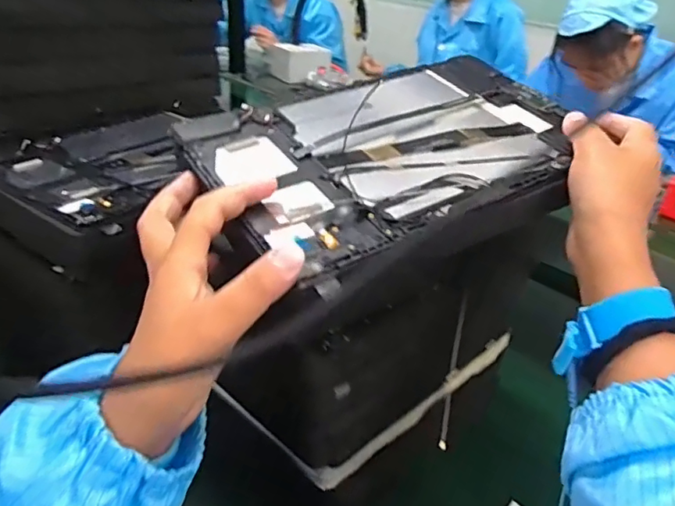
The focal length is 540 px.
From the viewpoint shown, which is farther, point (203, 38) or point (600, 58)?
point (600, 58)

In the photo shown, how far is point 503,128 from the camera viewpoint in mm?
347

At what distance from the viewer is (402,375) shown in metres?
0.377

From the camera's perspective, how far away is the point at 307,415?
0.333 metres

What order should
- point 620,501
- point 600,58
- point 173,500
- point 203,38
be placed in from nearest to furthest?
point 620,501 → point 173,500 → point 203,38 → point 600,58

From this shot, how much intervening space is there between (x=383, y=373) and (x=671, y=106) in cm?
126.5

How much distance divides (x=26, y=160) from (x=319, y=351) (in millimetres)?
301

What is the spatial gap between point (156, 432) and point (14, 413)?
66 mm

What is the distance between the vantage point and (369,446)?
1.265 feet

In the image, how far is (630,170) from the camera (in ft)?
0.941

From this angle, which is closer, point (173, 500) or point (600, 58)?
point (173, 500)

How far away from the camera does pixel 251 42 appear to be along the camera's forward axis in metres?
2.159

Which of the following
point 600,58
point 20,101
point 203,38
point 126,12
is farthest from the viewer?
point 600,58

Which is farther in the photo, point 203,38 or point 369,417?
point 203,38

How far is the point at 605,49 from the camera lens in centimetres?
119.3

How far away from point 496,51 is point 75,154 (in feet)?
4.516

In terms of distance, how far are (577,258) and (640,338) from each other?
0.061 m

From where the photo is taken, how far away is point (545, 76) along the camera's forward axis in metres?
1.406

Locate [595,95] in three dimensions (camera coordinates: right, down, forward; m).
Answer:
(0.636, -0.387, 1.309)

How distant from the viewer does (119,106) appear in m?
0.547

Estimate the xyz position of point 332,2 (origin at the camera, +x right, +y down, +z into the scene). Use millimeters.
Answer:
(-17, -911, 1980)

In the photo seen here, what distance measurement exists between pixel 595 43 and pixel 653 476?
121.8cm

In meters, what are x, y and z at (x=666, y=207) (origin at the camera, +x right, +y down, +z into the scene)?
(0.636, -0.088, 1.023)
